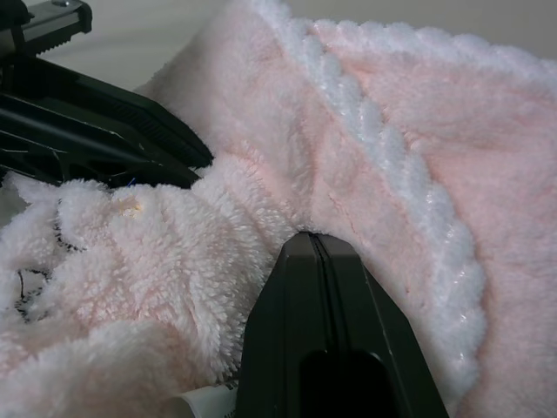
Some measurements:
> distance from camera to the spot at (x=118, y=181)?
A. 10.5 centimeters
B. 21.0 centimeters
A. 10.5 centimeters
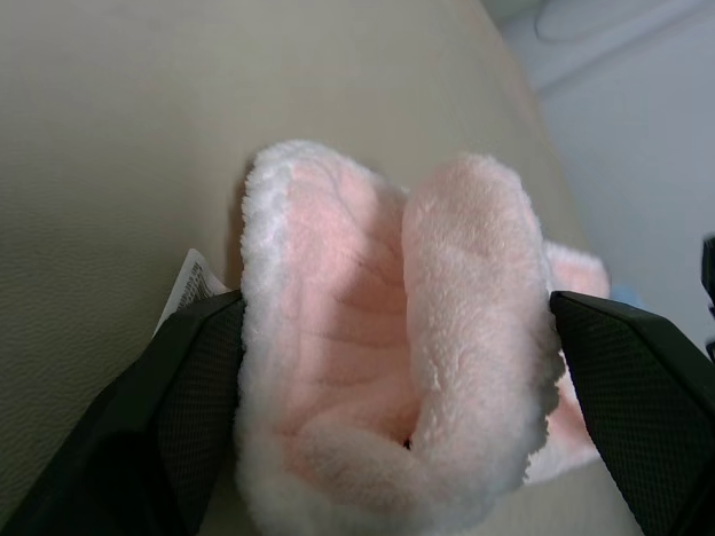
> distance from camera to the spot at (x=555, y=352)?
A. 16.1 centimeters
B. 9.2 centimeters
B. 9.2 centimeters
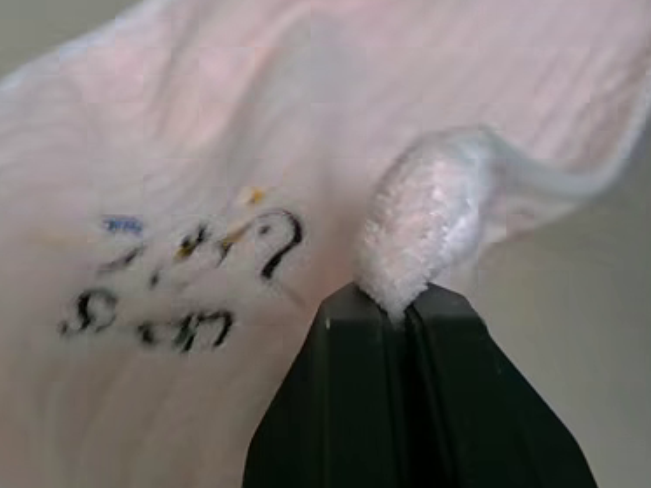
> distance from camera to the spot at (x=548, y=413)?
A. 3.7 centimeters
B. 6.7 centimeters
B. 6.7 centimeters
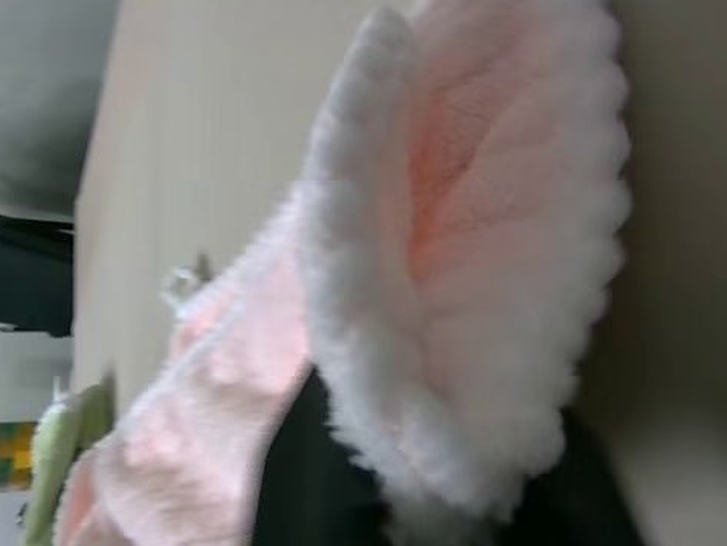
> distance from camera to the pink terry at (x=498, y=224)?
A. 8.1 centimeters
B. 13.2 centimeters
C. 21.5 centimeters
A. 8.1 centimeters
